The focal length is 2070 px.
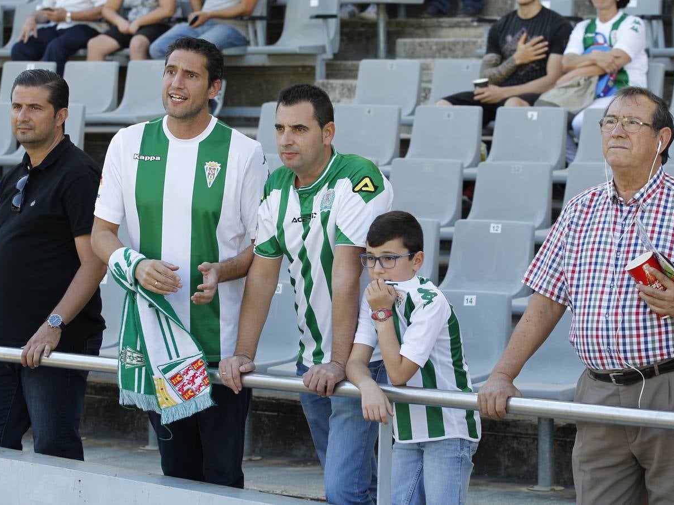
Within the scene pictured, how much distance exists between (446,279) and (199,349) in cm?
435

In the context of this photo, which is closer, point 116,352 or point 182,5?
point 116,352

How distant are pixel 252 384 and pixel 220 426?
64cm

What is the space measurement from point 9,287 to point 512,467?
2825mm

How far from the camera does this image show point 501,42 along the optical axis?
13.8 meters

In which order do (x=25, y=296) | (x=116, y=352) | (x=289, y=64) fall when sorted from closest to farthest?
(x=25, y=296) → (x=116, y=352) → (x=289, y=64)

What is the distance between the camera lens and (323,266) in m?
6.02

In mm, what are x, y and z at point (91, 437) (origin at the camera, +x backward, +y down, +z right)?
(-10581, 950, -1257)

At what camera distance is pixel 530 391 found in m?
8.42

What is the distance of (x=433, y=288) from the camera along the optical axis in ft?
19.1

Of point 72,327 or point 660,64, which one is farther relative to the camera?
point 660,64

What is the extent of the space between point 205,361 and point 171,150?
2.22 ft

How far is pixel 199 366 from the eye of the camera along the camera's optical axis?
6.04 m

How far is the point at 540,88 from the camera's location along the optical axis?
13326mm

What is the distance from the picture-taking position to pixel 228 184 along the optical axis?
628cm

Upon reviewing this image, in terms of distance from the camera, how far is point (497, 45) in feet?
45.3

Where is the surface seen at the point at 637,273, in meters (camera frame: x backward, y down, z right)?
(-4.94, 0.05, 0.72)

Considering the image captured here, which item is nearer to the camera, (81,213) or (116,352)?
(81,213)

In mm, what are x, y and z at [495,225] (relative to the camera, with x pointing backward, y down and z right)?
(-10183, -131, 780)

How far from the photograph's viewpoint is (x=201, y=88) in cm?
635

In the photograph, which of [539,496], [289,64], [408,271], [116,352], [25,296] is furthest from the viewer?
[289,64]

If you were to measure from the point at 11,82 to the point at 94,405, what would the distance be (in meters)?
5.84

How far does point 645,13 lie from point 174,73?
898cm
